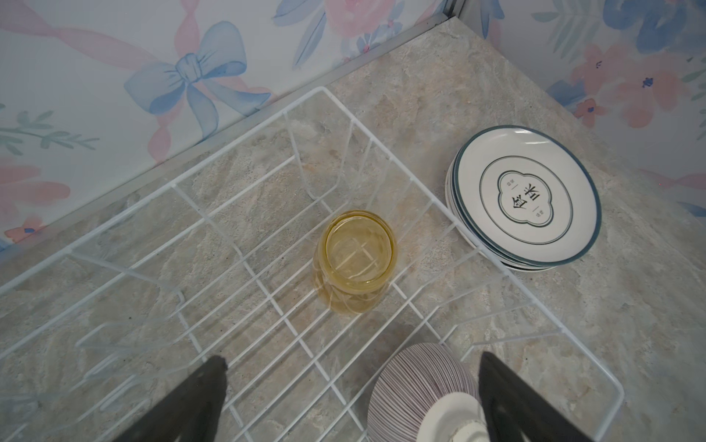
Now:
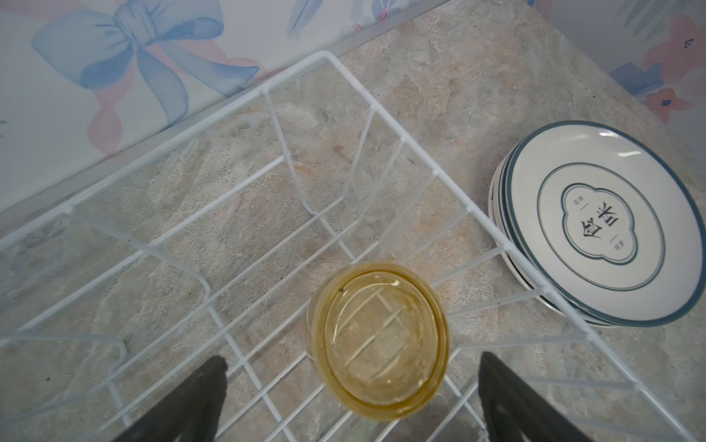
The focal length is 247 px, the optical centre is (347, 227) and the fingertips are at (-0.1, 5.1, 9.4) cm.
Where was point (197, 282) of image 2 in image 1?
[232, 249]
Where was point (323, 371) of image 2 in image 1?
[326, 268]
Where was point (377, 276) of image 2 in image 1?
[356, 218]
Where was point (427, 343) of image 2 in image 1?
[385, 254]
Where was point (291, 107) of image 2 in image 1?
[296, 122]
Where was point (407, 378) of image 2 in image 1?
[373, 273]
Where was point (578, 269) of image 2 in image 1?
[510, 231]
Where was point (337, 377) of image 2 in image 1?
[333, 273]
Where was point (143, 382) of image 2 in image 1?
[196, 318]
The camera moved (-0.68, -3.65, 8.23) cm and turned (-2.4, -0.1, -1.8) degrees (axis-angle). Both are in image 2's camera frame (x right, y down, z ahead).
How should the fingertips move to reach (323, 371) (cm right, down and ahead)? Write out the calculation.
Match in image 1: (326, 268)
Lens distortion: small
With the camera's turn undone = (326, 268) rotated by (2.4, 0.1, 1.8) degrees = (325, 257)
Disparity in y = 257 − 371 = -114 px
Pixels from centre = 257 − 227 = 30 px
Depth = (focal length × move down − pixels from centre × move ahead) ÷ disparity = (247 × (-3.65) − 30 × 8.23) ÷ (-114) = (-901.55 − 246.9) ÷ (-114) = -1148.45 ÷ (-114) = 10.1 cm
Right of the camera ≈ -1.0 cm
Down from the camera ≈ 5.5 cm
From the fingertips = (right, down, depth) − fingertips = (-1.0, 5.5, 10.1) − (-0.1, 5.1, 9.4) = (-0.9, 0.4, 0.7) cm
Between the fingers? yes
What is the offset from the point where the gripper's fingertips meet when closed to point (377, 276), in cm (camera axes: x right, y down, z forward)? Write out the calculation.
Match in image 1: (356, 218)
Lens distortion: small
With the camera's turn undone = (356, 218) rotated by (2.4, 0.1, 1.8) degrees = (357, 208)
Disparity in y = 208 − 276 = -68 px
Pixels from centre = 208 − 227 = -19 px
Depth = (focal length × move down − pixels from centre × move ahead) ÷ disparity = (247 × (-3.65) − (-19) × 8.23) ÷ (-68) = (-901.55 − (-156.37)) ÷ (-68) = -745.18 ÷ (-68) = 11.0 cm
Right of the camera ≈ 1.3 cm
Down from the camera ≈ 2.0 cm
From the fingertips = (right, down, depth) − fingertips = (1.3, 2.0, 11.0) − (-0.1, 5.1, 9.4) = (1.4, -3.1, 1.6) cm
Between the fingers? no
